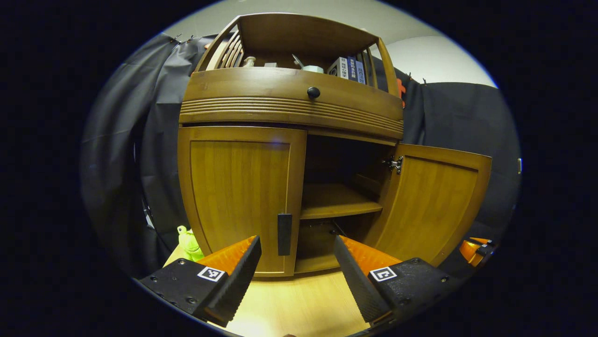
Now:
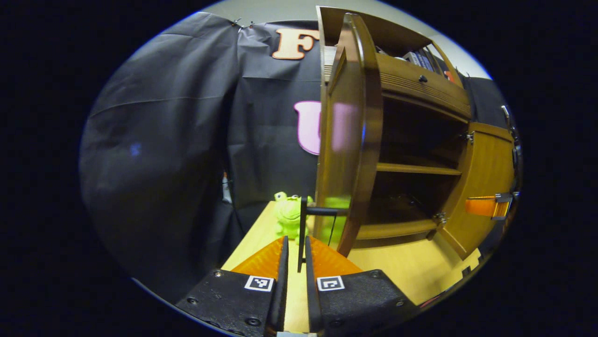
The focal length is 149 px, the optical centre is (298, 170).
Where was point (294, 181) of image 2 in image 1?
hidden
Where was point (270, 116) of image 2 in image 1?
[176, 145]
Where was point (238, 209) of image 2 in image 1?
[162, 234]
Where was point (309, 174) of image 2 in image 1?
hidden
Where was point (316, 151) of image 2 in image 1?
hidden
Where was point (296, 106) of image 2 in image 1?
hidden
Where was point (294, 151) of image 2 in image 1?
hidden
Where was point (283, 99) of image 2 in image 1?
hidden
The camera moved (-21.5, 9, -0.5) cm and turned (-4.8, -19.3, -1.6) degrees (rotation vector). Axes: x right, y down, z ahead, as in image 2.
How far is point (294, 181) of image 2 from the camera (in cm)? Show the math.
Match in image 1: hidden, so can't triangulate
Depth by eye ~ 74.6 cm
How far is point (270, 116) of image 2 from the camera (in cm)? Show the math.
Match in image 1: (176, 145)
Lens distortion: too large to triangulate
Depth by eye ~ 63.2 cm
